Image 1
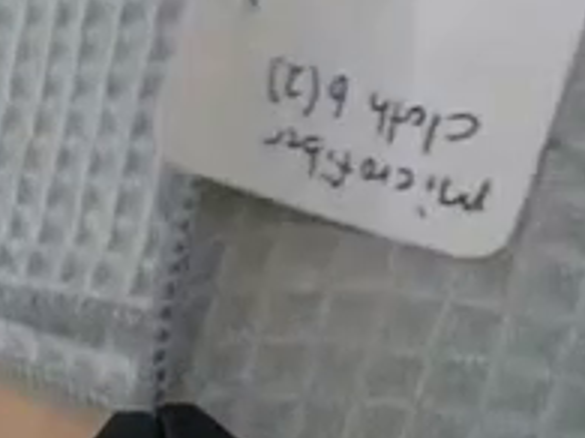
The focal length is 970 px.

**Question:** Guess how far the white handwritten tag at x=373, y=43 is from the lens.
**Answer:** The depth is 15.6 centimeters.

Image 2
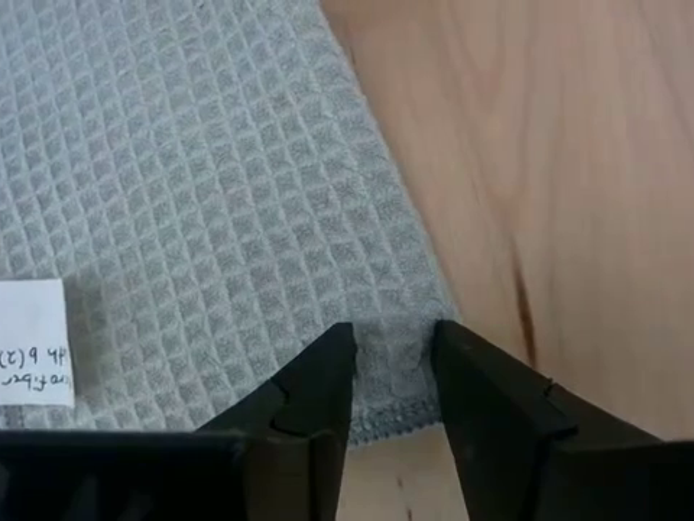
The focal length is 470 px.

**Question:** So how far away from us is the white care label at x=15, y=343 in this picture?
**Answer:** 12.7 centimeters, roughly.

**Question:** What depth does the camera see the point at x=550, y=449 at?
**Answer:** That's 5.6 centimeters.

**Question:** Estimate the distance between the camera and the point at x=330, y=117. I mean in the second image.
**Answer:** About 11.9 centimeters from the camera.

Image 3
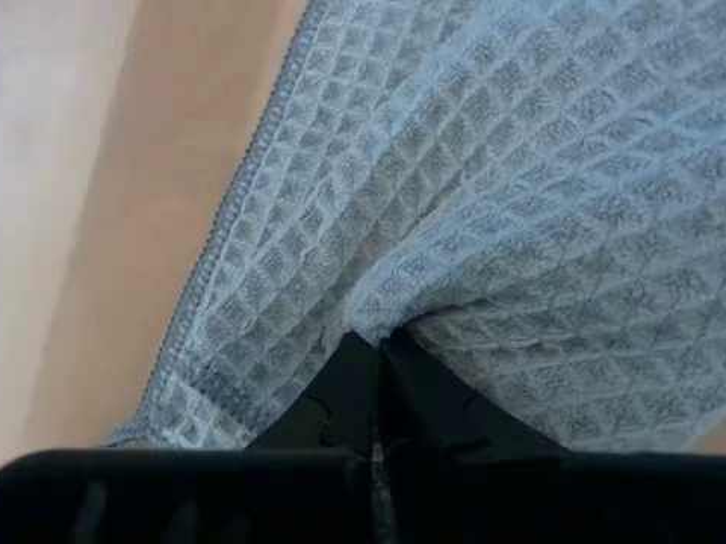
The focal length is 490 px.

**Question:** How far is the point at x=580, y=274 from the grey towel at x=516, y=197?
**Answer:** Just about 1.8 centimeters.

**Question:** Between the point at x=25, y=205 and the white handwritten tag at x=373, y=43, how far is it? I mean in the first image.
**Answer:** Best guess: 6.7 centimeters.

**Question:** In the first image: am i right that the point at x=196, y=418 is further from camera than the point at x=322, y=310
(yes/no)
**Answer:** No

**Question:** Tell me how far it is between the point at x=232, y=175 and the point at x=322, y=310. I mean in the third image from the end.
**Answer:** I'd say 2.5 centimeters.

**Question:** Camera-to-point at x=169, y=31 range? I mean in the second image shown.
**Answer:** 13.2 centimeters.

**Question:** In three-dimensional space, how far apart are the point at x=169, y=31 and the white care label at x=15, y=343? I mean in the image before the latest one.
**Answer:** approx 9.6 centimeters

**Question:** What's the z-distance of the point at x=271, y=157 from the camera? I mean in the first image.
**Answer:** About 15.6 centimeters from the camera.

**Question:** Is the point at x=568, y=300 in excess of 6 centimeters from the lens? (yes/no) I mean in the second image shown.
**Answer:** Yes

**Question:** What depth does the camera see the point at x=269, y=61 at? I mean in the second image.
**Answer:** The camera is 12.4 centimeters from the point at x=269, y=61.

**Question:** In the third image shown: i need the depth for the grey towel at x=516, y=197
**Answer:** I'd estimate 9.4 centimeters.

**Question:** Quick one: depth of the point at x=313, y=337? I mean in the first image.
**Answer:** About 15.2 centimeters.

